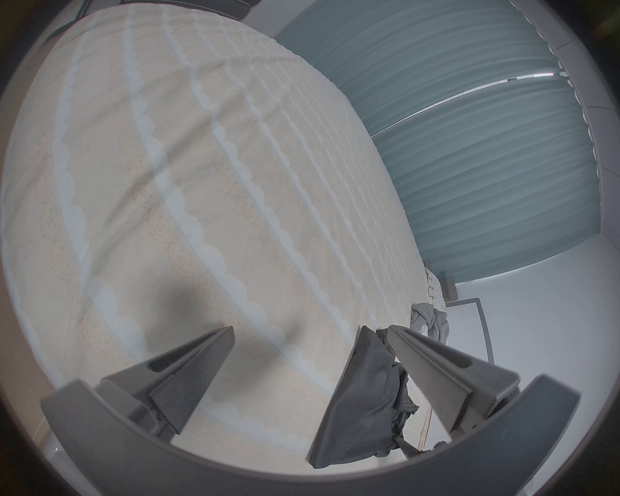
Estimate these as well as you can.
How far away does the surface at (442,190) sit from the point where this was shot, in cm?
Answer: 114.6cm
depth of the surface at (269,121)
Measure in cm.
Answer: 20.5cm
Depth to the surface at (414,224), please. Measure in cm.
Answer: 141.4cm
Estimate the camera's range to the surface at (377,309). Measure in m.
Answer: 0.314m
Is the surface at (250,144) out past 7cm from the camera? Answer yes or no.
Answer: yes
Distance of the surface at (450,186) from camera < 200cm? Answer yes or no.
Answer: yes
